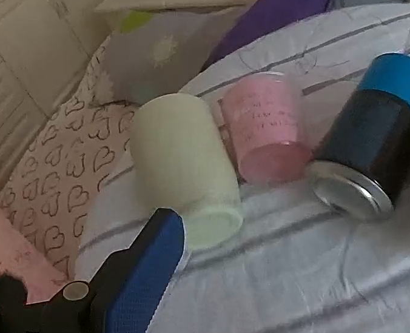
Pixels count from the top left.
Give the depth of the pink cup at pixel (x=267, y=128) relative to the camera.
267 mm
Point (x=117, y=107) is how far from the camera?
1278 mm
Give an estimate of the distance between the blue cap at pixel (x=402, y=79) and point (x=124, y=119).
1064 mm
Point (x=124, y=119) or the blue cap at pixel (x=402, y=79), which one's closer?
the blue cap at pixel (x=402, y=79)
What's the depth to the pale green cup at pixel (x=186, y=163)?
264 mm
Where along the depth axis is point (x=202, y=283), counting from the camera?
268 mm
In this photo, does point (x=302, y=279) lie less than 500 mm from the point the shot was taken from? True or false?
true
